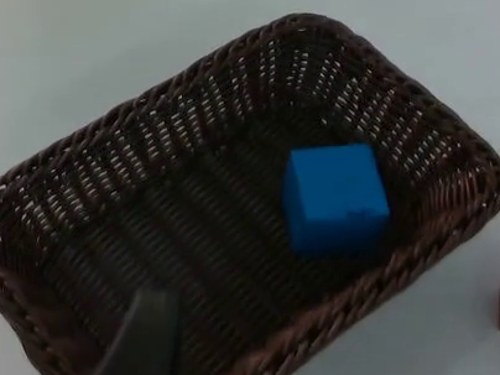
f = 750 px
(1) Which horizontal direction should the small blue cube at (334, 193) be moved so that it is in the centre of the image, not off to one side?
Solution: left
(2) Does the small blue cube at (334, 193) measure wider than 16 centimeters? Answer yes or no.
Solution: no
